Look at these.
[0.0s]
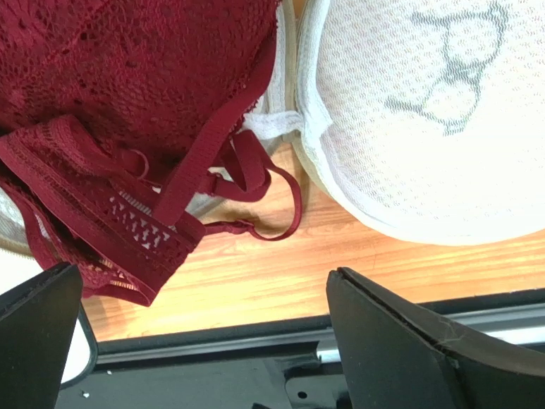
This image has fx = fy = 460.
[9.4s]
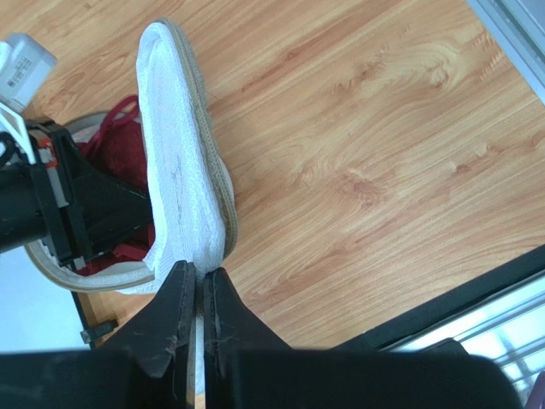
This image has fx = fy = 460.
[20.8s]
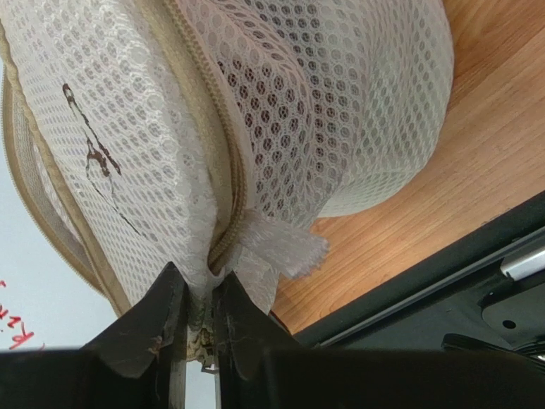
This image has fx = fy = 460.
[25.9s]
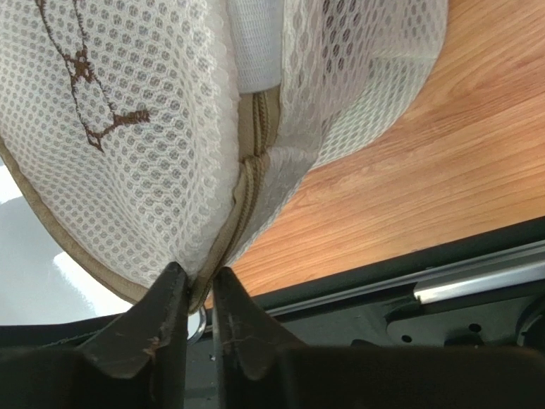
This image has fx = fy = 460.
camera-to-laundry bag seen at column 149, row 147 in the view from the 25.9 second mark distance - 13.2 centimeters
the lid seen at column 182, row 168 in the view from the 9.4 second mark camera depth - 14.4 centimeters
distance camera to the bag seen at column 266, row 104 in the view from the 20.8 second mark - 12.2 centimeters
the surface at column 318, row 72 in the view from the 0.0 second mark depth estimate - 22.2 centimeters
